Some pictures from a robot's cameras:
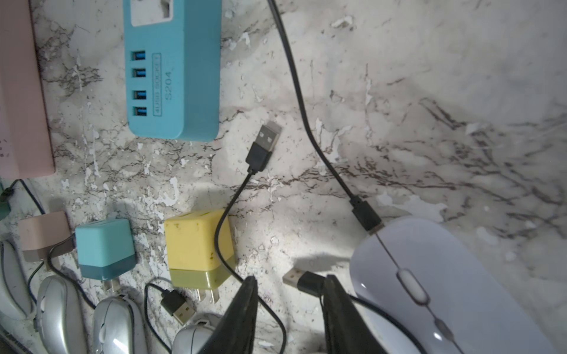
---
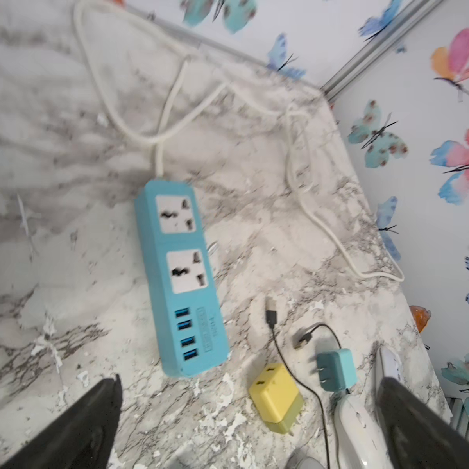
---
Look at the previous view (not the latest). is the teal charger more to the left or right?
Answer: Left
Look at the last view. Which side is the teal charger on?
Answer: Right
